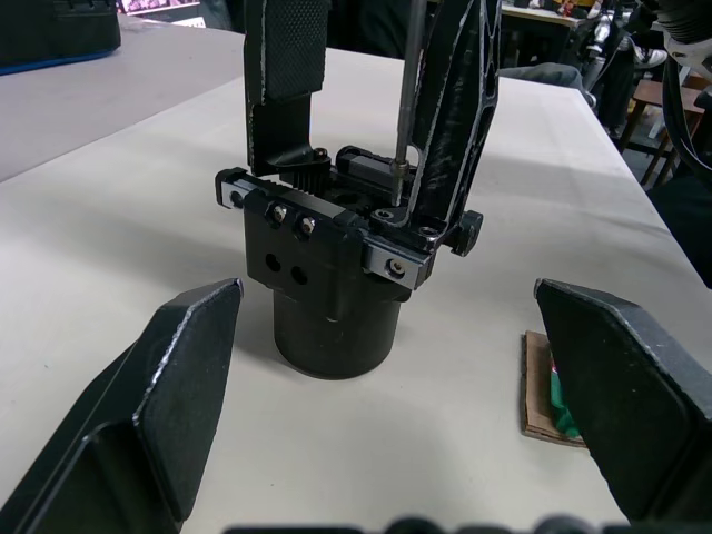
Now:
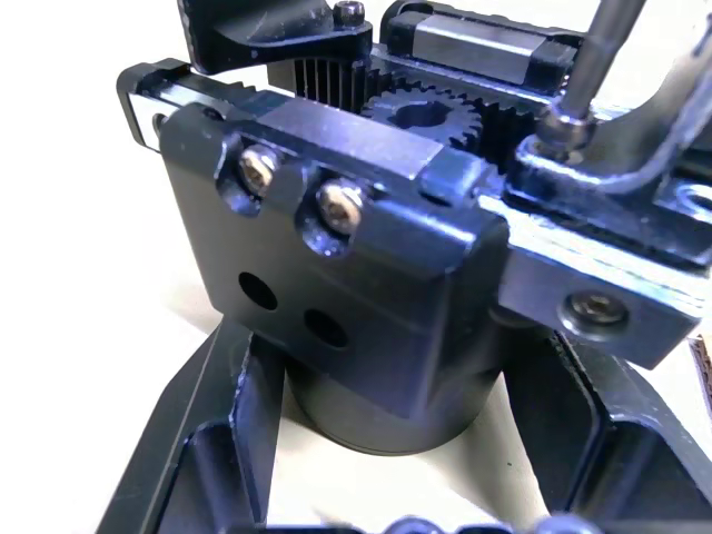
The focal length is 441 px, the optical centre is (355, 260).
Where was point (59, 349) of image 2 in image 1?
[141, 325]
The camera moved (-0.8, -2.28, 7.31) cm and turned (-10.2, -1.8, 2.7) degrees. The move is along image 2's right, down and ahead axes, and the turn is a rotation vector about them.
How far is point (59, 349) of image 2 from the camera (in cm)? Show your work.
Same point in image 1: (141, 325)
Lens distortion: small
Without the rotation = (141, 325) rotated by (10.2, 1.8, -2.7) degrees = (162, 255)
Disparity in x = 162 − 59 = 103 px
Pixels from centre = 162 − 355 = -193 px
Depth = (focal length × move right − pixels from centre × move ahead) / disparity = (441 × (-0.8) − (-193) × 7.31) / 103 = (-352.8 − (-1410.83)) / 103 = 1058.03 / 103 = 10.3 cm
